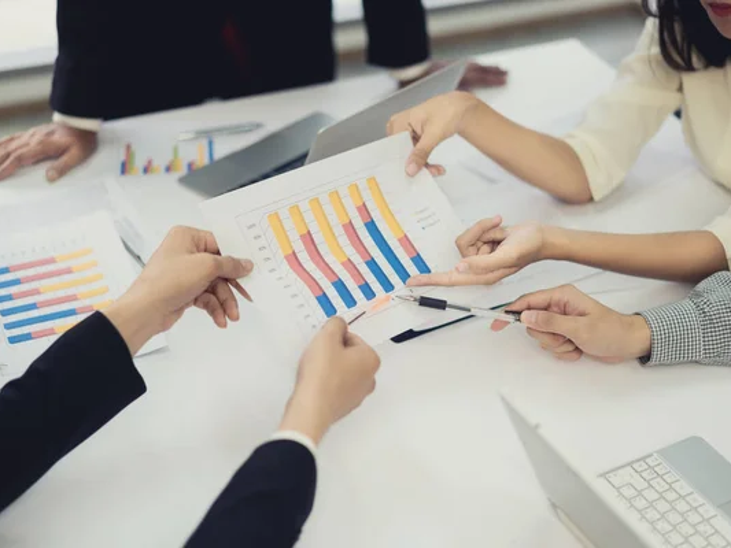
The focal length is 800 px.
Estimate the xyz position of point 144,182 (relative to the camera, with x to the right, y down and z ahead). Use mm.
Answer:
(-373, -154, 1359)

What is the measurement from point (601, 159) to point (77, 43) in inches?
36.3

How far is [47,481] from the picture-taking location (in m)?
0.89

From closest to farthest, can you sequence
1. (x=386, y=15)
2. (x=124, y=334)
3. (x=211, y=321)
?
(x=124, y=334) → (x=211, y=321) → (x=386, y=15)

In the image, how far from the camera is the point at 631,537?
0.66 m

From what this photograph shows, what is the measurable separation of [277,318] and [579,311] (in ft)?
1.26

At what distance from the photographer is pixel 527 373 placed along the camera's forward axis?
1.01 m

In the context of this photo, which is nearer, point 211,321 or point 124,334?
point 124,334

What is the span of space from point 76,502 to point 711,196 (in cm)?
105

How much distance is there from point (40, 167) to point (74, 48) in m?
0.22

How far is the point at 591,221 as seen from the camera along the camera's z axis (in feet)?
4.16

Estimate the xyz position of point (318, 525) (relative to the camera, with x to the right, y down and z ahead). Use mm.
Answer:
(-49, 264, 843)

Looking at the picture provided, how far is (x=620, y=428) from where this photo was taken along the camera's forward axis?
940 millimetres

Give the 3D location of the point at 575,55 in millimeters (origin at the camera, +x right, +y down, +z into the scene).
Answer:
(448, -467, 1718)

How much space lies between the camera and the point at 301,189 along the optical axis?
1.03 m

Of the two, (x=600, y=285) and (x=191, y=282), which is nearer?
(x=191, y=282)

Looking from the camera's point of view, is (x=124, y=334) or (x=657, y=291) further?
(x=657, y=291)

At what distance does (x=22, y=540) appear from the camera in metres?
0.84

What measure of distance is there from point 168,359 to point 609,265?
2.02ft

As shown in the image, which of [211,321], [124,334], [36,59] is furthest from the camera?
[36,59]

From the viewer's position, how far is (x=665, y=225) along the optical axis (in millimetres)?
1254

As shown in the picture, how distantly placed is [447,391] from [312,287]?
8.3 inches

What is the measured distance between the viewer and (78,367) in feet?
2.82
